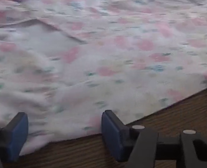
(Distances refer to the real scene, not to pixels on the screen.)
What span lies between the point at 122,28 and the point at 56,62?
12.7 cm

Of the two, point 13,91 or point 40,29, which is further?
point 40,29

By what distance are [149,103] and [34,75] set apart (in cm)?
10.4

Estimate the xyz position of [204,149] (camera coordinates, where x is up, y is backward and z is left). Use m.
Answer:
(-0.027, -0.087, -0.041)

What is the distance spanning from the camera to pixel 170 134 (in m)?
0.174

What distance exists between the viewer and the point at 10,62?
0.663 ft

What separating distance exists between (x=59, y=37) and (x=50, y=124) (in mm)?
145

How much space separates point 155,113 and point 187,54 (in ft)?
0.306

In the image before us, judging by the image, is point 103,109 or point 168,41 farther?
point 168,41

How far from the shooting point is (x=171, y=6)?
14.63 inches

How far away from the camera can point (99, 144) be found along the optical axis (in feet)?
0.544

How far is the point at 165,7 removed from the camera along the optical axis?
1.204ft

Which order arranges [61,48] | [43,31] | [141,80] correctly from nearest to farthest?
[141,80] < [61,48] < [43,31]

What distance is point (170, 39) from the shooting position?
277 mm

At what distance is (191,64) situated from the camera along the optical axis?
23.2cm

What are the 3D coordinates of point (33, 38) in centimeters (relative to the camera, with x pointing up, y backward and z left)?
(5.6, -28.0, 8.7)

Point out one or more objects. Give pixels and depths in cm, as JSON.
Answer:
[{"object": "garment", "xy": [80, 55], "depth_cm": 22.0}]

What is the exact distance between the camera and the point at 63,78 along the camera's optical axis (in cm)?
20.7
